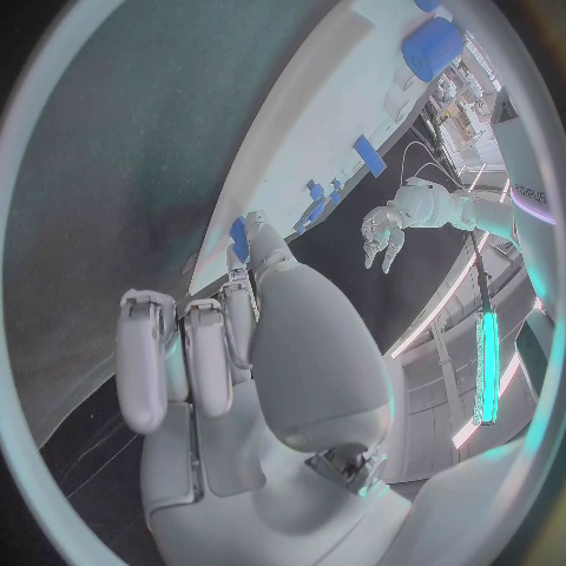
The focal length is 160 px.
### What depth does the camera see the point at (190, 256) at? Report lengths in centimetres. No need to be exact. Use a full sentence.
The camera's distance to the point at (190, 256) comes out to 11cm.

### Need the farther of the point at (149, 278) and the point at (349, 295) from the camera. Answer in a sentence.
Between the point at (349, 295) and the point at (149, 278), the one that lies farther from the camera is the point at (349, 295).

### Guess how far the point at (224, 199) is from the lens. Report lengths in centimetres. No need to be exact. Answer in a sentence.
The estimated depth of the point at (224, 199) from the camera is 9cm.

